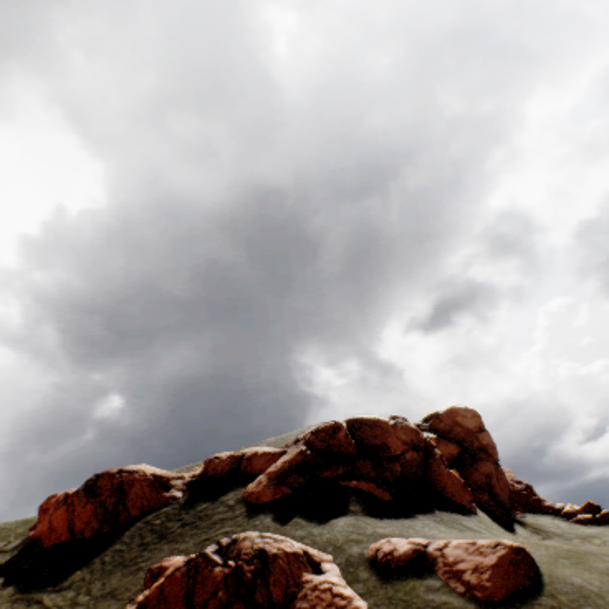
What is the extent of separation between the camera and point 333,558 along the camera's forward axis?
1687cm

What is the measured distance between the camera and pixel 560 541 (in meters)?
25.3

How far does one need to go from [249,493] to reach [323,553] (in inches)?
294

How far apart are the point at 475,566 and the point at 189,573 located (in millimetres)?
8894

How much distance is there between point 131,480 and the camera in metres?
27.1

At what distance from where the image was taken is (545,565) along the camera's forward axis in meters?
15.5

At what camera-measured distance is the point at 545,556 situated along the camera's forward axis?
16496 millimetres

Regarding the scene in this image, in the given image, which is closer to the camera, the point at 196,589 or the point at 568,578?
the point at 568,578

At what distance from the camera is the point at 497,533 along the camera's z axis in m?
22.7

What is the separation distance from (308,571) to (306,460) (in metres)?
8.42

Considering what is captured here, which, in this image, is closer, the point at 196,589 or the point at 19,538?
the point at 196,589

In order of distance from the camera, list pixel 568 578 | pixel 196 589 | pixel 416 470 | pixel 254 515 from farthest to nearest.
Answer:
pixel 416 470 → pixel 254 515 → pixel 196 589 → pixel 568 578

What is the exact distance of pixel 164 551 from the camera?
69.2ft

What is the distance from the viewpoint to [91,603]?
18.8 m

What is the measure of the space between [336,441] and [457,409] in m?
13.6

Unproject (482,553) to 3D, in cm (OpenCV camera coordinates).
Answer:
(530, 762, 1483)

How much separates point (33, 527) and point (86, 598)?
12145 mm

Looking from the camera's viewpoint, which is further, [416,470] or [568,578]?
[416,470]

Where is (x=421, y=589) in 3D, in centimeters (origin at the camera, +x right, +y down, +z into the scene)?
(339, 847, 1434)

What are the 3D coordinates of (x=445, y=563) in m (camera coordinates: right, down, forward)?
(4.30, 8.07, 15.10)

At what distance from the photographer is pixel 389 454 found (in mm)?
25508

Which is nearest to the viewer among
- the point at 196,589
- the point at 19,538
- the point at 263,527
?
the point at 196,589

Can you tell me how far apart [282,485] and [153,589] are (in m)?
8.01
